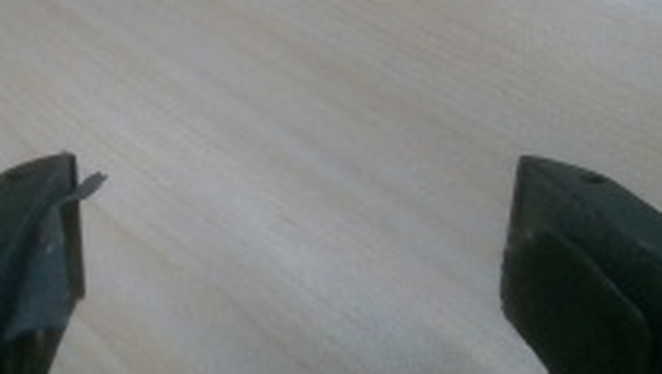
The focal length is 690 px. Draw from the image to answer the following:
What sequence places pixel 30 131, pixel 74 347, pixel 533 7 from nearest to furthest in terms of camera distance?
pixel 74 347 → pixel 30 131 → pixel 533 7

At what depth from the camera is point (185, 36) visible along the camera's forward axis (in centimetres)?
17.5

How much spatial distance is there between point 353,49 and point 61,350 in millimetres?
98

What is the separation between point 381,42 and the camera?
175 millimetres

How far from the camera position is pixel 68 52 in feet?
0.566

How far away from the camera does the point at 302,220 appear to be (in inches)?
5.96

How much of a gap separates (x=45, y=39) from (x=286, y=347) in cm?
10.4

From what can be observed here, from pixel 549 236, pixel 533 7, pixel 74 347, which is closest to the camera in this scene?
pixel 549 236

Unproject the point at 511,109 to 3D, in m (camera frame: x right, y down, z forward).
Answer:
(0.041, -0.018, 0.166)

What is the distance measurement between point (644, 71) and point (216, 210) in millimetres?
105

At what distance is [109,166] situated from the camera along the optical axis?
156 mm

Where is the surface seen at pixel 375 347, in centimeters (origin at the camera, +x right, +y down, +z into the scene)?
(0.8, 3.1, 13.9)

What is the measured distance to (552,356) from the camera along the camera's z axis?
0.094 m

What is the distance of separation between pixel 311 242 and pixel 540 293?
6.2 centimetres

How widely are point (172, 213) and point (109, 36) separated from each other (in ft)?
0.186

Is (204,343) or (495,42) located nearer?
(204,343)

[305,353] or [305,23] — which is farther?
[305,23]

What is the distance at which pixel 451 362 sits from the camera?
0.454ft

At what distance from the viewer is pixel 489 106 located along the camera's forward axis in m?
0.166

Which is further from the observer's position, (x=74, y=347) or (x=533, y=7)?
(x=533, y=7)

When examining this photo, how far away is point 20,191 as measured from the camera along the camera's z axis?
0.267ft

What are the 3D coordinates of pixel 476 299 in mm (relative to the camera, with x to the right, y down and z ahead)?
(28, 22, 144)

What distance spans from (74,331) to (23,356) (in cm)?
6.7
